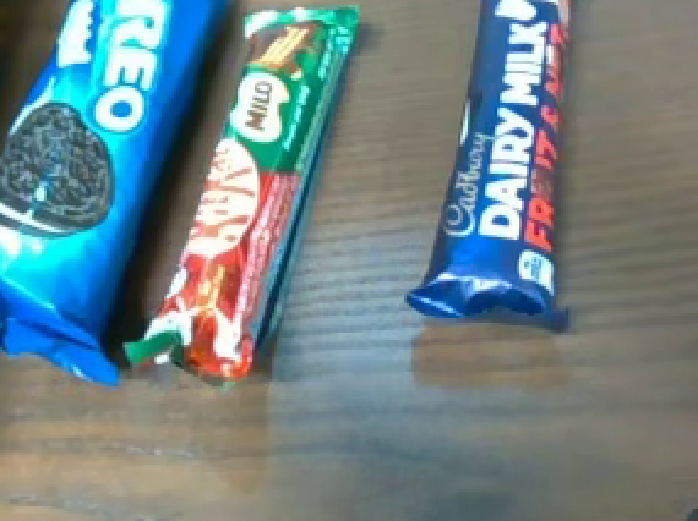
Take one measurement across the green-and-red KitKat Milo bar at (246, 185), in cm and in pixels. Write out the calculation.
True size: about 2.9 cm
Edges: (208, 172), (305, 207)
Size in the image = sqrt((305 - 208)^2 + (207 - 172)^2) = 103 px
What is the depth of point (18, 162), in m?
0.208
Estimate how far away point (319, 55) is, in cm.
24.2
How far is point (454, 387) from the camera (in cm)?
20.1
